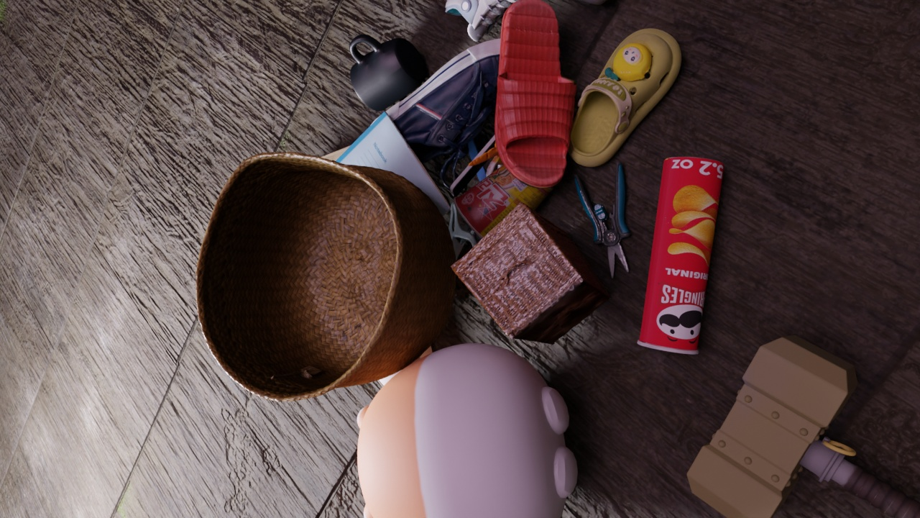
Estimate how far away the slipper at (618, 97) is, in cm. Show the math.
Opposite edges: (670, 34), (572, 158)
True span parallel to the image plane ≈ 19.9 cm
Apparent span = sqrt((670 - 572)^2 + (158 - 34)^2) = 158 px
Focal length ≈ 660 px
Depth = focal length * true span / apparent span = 660 * 19.9 / 158 = 83.1 cm
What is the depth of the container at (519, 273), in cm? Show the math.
Opposite edges: (490, 230), (572, 327)
True span parallel to the image plane ≈ 15.6 cm
Apparent span = sqrt((572 - 490)^2 + (327 - 230)^2) = 127 px
Depth = focal length * true span / apparent span = 660 * 15.6 / 127 = 81.1 cm
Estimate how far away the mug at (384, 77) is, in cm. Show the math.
Opposite edges: (349, 73), (429, 73)
True span parallel to the image plane ≈ 12.5 cm
Apparent span = 429 - 349 = 80 px
Depth = focal length * true span / apparent span = 660 * 12.5 / 80 = 103.1 cm
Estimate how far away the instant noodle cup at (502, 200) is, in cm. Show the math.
Opposite edges: (479, 236), (549, 188)
True span parallel to the image plane ≈ 11.6 cm
Apparent span = sqrt((549 - 479)^2 + (236 - 188)^2) = 85 px
Depth = focal length * true span / apparent span = 660 * 11.6 / 85 = 90.1 cm
